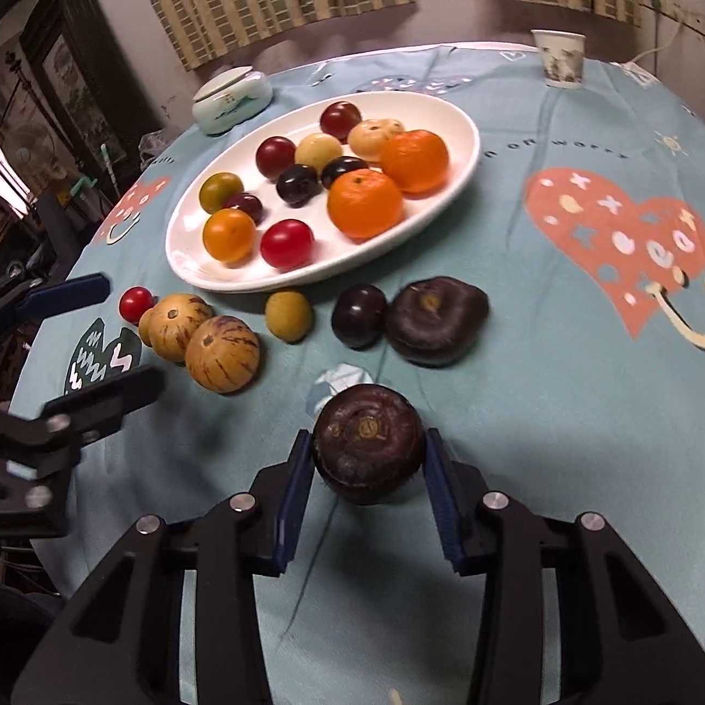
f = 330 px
To centre the red tomato seen at (x=138, y=299) in the shot, which way should the camera pan, right or left?
left
Reading the photo as a north-up map, which of the dark purple fruit seen at (x=370, y=441) or the red tomato seen at (x=138, y=299) would you reach first when walking in from its southern edge?
the dark purple fruit
If you packed items into a bag while scanning the picture left to right, would the dark purple fruit seen at (x=370, y=441) go in after the red tomato seen at (x=138, y=299)?
yes
